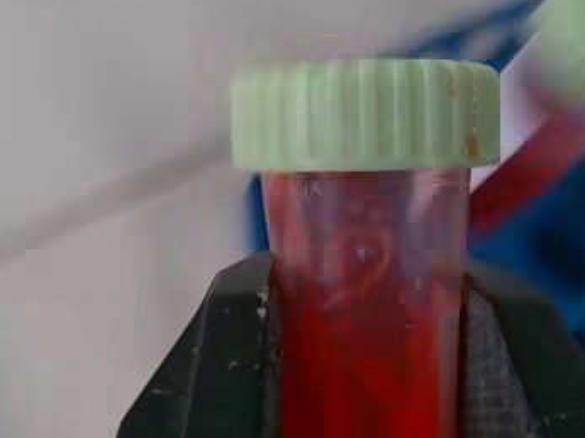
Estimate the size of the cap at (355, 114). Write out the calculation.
Actual size ≈ 3.4 cm
Edge pixels: (229, 117), (498, 112)
Apparent size = sqrt((498 - 229)^2 + (117 - 112)^2) = 269 px
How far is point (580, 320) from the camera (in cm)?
19.4
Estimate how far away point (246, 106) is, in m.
0.082
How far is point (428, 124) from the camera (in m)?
0.077
